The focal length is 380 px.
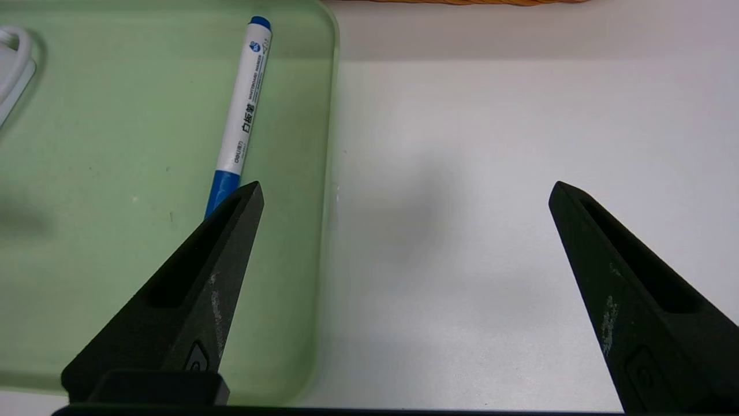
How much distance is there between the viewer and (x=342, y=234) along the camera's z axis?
244 mm

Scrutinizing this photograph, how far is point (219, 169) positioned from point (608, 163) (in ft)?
0.82

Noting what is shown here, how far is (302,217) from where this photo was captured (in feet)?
0.81

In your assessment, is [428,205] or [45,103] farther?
[45,103]

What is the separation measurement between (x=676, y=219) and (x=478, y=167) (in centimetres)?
12.4

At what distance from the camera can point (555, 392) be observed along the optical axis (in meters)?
0.22

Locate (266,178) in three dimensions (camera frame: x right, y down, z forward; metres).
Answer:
(-0.072, -0.023, 0.254)

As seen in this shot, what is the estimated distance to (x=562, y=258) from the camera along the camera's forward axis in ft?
0.76

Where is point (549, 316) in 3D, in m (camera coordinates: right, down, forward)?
(0.106, 0.062, 0.225)

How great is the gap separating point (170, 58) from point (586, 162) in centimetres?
30.3

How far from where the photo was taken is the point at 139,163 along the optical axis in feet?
0.86

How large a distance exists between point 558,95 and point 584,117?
2.3 cm

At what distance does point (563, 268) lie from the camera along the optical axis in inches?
9.04

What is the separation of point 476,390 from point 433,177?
5.19 inches

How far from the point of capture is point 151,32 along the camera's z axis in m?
0.28

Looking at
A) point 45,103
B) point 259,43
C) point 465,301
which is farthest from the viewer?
point 45,103

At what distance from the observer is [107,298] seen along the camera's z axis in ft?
0.81

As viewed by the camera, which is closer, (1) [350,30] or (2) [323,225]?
(2) [323,225]

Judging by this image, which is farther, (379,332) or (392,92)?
(392,92)

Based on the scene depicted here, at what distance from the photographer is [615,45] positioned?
0.26 metres

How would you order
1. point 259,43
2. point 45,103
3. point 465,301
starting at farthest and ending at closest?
1. point 45,103
2. point 259,43
3. point 465,301

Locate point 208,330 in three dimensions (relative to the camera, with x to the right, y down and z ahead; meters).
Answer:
(-0.036, 0.026, 0.082)

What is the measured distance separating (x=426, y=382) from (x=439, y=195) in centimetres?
11.5
